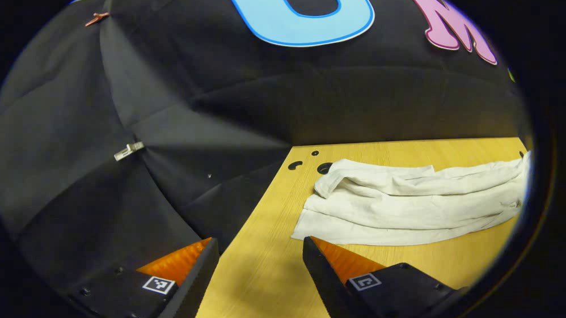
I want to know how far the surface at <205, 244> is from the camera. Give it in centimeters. 12.3
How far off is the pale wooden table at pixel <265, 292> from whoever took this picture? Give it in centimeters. 21.6
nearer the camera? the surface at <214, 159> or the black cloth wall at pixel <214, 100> black cloth wall at pixel <214, 100>
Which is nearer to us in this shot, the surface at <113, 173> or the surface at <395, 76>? surface at <395, 76>
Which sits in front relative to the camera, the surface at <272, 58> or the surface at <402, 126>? surface at <272, 58>
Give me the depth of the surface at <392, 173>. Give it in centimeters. 38.7
